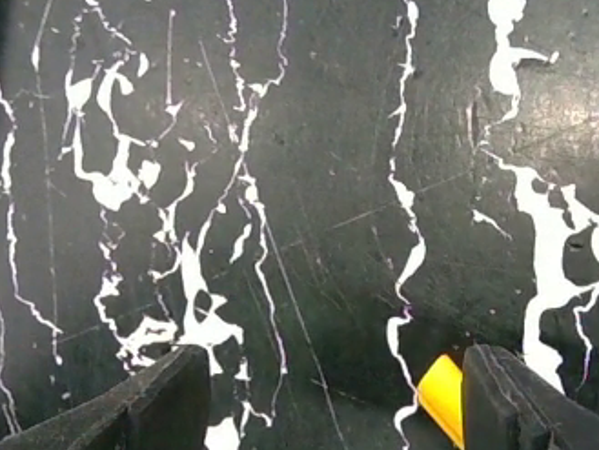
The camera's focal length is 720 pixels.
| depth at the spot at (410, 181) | 18.1cm |
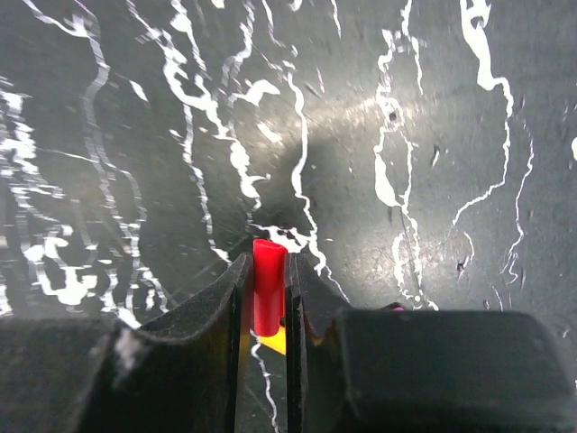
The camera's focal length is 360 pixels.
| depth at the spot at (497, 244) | 18.3cm |
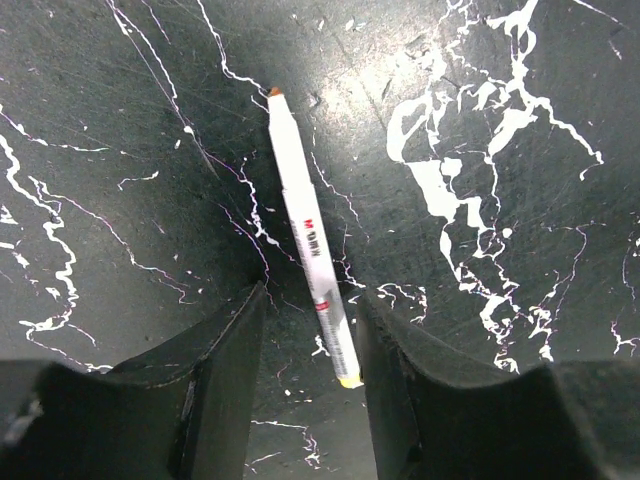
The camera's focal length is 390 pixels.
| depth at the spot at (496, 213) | 15.2cm |
